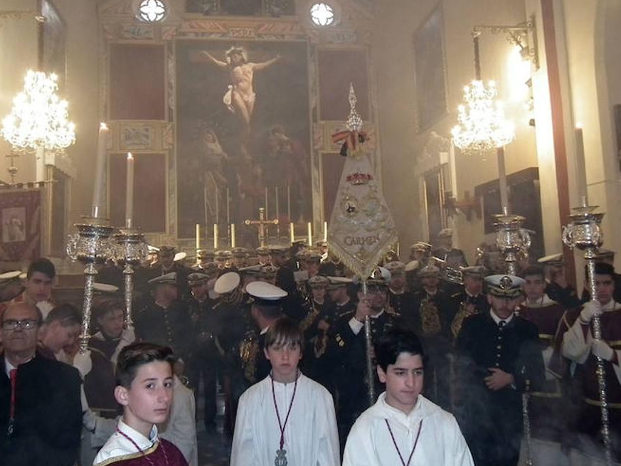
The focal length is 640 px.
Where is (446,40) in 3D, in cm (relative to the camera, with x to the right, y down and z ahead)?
(281, -399, 1302)

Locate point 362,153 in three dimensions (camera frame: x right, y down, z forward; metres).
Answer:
(0.38, -0.59, 4.67)

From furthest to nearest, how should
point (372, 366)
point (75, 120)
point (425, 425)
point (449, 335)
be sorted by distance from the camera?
1. point (75, 120)
2. point (449, 335)
3. point (372, 366)
4. point (425, 425)

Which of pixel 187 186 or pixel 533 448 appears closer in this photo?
pixel 533 448

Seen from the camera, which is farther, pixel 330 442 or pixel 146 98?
pixel 146 98

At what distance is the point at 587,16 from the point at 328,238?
5.19 metres

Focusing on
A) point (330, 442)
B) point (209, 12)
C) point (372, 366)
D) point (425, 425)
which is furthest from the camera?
point (209, 12)

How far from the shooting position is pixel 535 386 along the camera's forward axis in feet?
14.7

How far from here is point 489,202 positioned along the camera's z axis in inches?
425

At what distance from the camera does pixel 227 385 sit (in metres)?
6.45

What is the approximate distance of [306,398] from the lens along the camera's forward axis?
3484 millimetres

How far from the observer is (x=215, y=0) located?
57.9 feet

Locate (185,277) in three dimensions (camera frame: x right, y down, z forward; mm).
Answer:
(-1664, 582, 8494)

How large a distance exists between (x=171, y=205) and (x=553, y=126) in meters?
10.9

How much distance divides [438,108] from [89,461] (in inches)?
442

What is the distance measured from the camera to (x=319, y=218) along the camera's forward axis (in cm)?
1708

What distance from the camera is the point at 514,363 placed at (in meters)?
4.43

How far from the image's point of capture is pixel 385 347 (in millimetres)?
2898

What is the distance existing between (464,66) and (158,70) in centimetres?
895

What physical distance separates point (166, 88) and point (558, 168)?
11943mm

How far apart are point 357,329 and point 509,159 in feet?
21.4

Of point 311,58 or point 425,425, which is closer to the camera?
point 425,425

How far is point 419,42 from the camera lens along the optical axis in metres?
14.9
